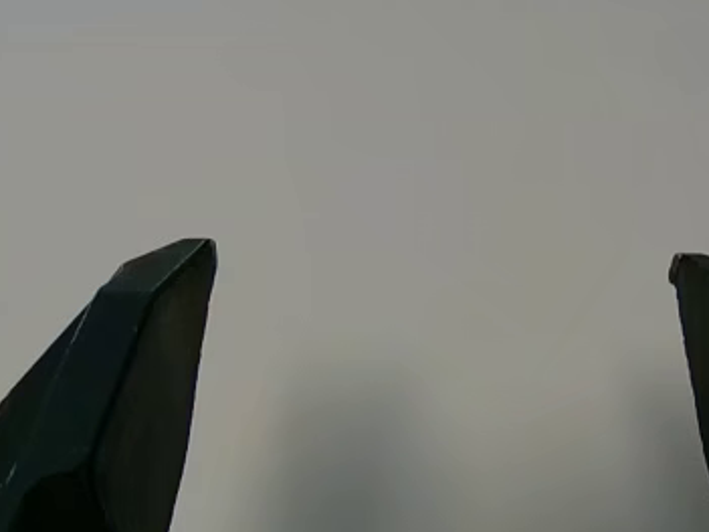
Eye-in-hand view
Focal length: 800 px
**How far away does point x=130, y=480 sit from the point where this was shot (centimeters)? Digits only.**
8.8

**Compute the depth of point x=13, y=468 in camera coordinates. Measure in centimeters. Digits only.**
7.7

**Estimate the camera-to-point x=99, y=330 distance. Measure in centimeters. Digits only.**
9.3

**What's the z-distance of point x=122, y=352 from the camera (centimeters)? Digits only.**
8.9

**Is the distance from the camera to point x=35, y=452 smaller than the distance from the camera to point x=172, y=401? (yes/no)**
yes

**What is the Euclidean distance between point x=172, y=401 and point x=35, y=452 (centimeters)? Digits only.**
2.7

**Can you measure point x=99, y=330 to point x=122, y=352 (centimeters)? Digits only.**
0.6

